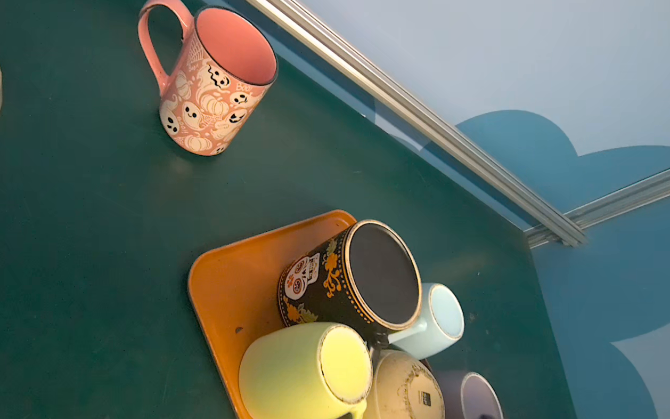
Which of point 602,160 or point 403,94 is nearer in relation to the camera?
point 403,94

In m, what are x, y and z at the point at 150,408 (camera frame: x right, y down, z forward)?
(-0.147, 0.148, 0.260)

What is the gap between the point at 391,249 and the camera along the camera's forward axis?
1.184 ft

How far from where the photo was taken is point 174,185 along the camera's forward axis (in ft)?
1.17

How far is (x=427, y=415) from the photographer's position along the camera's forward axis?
0.33 meters

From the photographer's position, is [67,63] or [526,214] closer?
[67,63]

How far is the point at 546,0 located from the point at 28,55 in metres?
0.63

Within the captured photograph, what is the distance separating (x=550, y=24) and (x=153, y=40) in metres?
0.55

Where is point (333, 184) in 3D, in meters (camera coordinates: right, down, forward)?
(-0.006, -0.031, 0.526)

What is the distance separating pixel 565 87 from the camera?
654mm

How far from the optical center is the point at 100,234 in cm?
28.7

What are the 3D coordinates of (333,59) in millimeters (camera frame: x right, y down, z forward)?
(-7, -203, 540)

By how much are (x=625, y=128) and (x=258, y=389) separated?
2.532ft

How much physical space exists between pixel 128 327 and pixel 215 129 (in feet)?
0.64

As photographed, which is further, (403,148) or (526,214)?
(526,214)

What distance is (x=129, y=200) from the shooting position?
31.7 centimetres

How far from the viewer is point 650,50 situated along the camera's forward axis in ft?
1.99

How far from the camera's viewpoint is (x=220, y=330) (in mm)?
322

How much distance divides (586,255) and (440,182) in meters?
0.38

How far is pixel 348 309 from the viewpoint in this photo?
12.28 inches

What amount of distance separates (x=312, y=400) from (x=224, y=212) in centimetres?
20.5

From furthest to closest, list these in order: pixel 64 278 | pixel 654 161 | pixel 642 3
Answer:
1. pixel 654 161
2. pixel 642 3
3. pixel 64 278

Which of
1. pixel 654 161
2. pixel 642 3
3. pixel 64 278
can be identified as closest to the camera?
pixel 64 278
